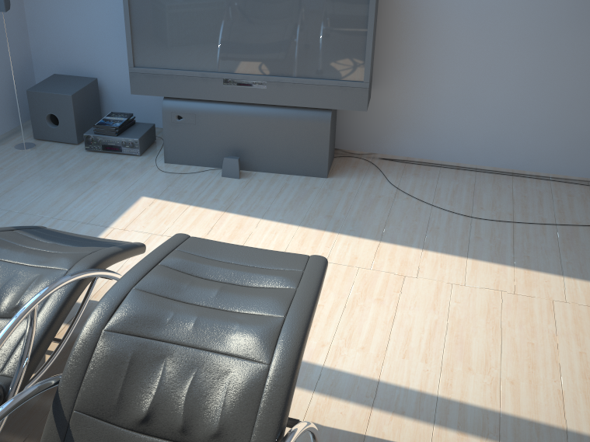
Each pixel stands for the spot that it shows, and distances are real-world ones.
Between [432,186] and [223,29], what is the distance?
177cm

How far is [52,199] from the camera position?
14.7 feet

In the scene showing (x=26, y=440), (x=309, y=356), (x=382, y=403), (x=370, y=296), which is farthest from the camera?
(x=370, y=296)

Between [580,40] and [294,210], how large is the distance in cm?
212

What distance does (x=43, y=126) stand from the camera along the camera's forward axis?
5.33 m

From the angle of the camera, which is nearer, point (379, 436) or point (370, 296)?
point (379, 436)

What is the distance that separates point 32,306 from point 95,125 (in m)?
3.08

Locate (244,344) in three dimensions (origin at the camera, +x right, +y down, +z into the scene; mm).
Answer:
(-155, 378, 2100)

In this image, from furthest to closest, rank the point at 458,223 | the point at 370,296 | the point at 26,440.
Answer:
the point at 458,223 → the point at 370,296 → the point at 26,440

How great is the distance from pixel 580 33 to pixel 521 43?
35 cm

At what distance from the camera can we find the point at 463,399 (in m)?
2.92

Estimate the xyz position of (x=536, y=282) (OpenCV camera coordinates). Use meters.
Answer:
(1.28, 0.33, 3.75)

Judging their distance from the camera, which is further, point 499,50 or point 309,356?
point 499,50

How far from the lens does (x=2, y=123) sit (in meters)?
5.37

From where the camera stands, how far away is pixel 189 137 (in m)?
4.93

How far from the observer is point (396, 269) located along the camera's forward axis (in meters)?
3.81

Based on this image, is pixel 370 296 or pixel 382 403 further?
pixel 370 296

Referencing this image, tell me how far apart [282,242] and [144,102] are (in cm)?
216

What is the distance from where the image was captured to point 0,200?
14.5ft

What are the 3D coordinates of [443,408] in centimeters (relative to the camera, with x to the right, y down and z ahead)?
(61, 77, 286)

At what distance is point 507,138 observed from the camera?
16.1ft

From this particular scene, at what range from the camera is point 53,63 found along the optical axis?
5.59 meters

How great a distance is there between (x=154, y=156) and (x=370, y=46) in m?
1.81
